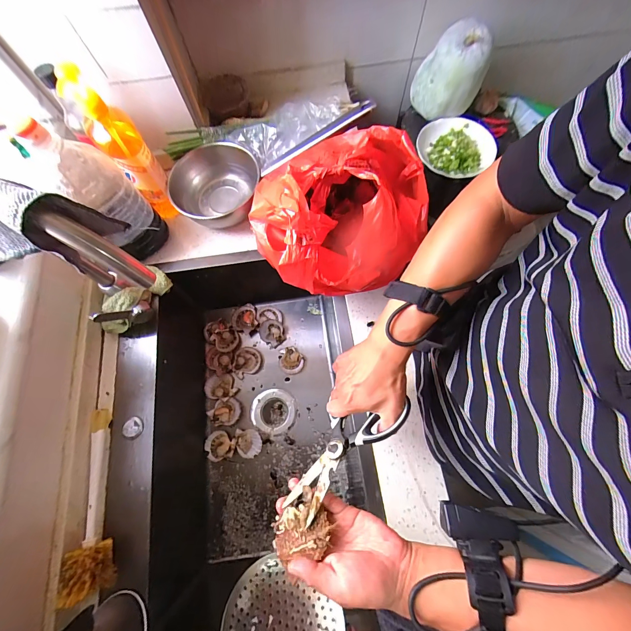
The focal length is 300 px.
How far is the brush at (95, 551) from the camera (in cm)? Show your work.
Opposite edges: (104, 408), (77, 605)
Actual span parallel to the image plane ≈ 31.4 cm
Span in the image = sqrt((104 - 77)^2 + (605 - 408)^2) = 199 px
Distance from the camera = focal length * actual span / span in the image = 300 * 31.4 / 199 = 47.3 cm
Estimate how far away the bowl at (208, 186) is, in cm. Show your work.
Opposite edges: (167, 180), (259, 180)
Actual span parallel to the image plane ≈ 19.5 cm
Span in the image = 259 - 167 = 92 px
Distance from the camera = focal length * actual span / span in the image = 300 * 19.5 / 92 = 63.6 cm
